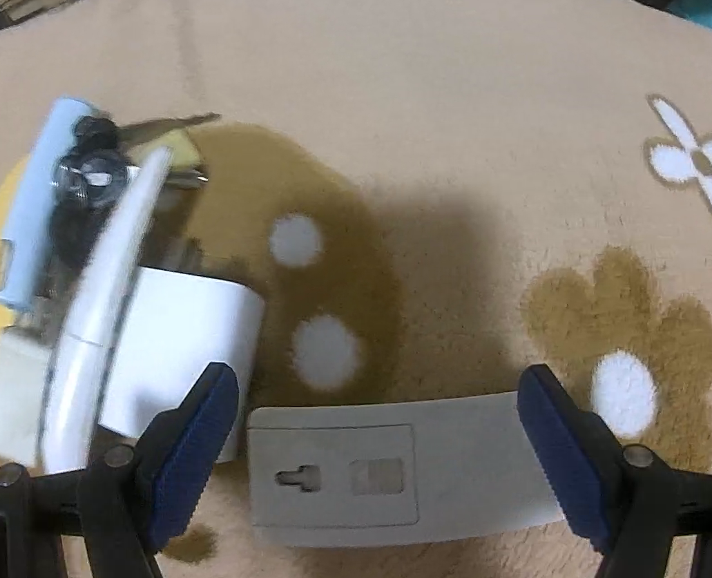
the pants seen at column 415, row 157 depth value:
Pants not visible
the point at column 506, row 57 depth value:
201 mm
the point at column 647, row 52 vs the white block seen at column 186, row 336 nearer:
The white block seen at column 186, row 336
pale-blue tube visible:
Yes
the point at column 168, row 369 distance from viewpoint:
131 mm
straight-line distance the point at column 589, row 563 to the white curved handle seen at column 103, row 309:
205 mm
